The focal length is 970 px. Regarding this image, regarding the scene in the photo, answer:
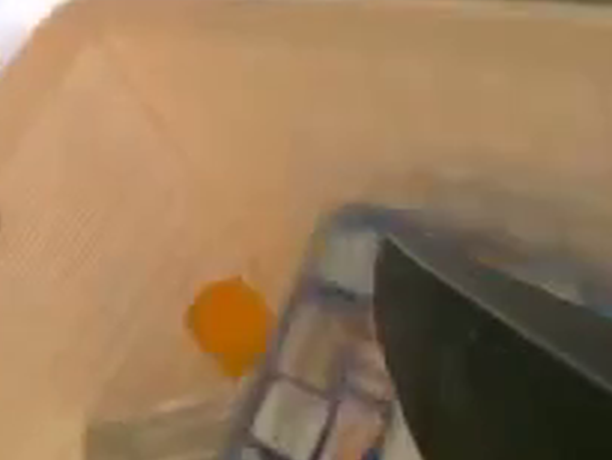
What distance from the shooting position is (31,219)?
448 millimetres

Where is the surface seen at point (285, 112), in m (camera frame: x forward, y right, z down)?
(0.408, -0.010, -0.049)

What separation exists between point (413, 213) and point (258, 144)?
0.072 meters

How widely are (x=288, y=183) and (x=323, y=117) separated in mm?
61

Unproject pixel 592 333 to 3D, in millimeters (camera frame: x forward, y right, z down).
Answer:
(90, 23, 8)

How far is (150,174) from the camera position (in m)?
0.498

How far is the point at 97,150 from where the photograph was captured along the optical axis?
1.549 feet

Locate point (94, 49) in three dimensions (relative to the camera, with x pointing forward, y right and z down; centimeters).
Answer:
(44.8, -9.9, -8.5)

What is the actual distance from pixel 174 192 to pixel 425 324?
1.357 ft

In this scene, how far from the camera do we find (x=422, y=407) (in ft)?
0.345

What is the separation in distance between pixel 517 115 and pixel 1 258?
233mm

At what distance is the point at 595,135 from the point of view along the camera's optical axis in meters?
0.331

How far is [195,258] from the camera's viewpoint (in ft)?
1.783

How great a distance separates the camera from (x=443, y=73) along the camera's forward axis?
0.340 meters

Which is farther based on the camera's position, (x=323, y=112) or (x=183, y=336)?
(x=183, y=336)

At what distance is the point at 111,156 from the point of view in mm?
479

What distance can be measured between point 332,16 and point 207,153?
0.140 m

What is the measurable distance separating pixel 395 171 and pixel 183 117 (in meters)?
0.110

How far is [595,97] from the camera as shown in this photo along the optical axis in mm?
317
